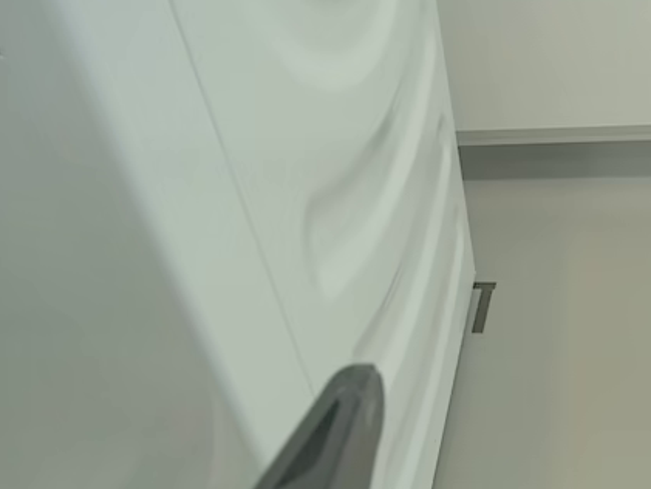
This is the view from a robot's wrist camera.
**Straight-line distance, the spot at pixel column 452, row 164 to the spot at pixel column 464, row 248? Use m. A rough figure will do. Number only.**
0.10

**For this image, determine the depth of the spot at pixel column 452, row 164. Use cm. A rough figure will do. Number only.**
69

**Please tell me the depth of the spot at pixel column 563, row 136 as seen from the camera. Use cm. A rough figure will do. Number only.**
88

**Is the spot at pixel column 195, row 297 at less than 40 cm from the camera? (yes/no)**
Yes

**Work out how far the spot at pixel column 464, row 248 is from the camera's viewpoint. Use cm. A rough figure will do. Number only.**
74

